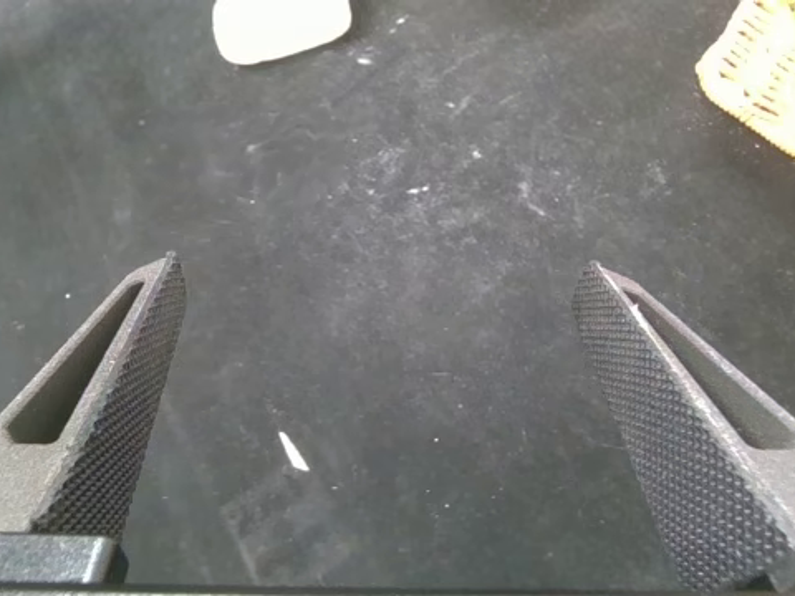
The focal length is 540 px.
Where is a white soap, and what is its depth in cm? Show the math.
Position in the image: (267, 30)
Edge pixels: (214, 32), (345, 32)
Span in pixels = 345 − 214 = 131 px
Physical span ≈ 8.4 cm
Depth = focal length × physical span ÷ span in pixels = 540 × 8.4 ÷ 131 = 34.6 cm
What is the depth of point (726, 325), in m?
0.232
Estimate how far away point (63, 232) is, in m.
0.336
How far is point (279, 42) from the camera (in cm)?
33.4
